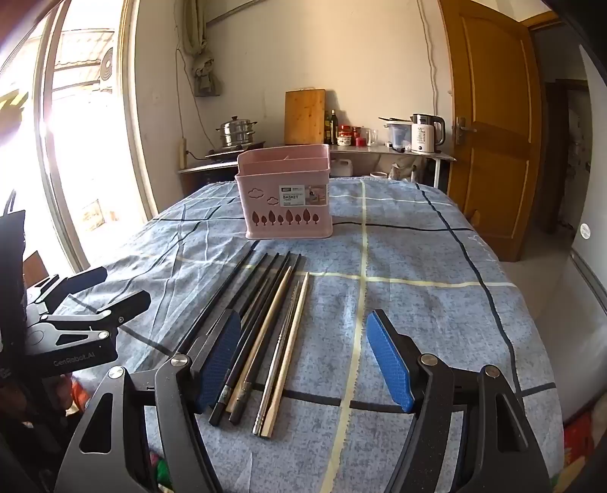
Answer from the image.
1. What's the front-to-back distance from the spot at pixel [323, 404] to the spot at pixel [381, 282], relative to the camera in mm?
114 millimetres
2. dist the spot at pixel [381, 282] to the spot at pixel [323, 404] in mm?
159 millimetres
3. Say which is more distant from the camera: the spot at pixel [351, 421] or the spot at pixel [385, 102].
the spot at pixel [385, 102]
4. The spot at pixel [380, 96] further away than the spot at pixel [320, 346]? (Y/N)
Y
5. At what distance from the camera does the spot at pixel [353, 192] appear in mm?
554 millimetres
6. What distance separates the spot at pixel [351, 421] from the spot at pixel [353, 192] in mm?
509 millimetres
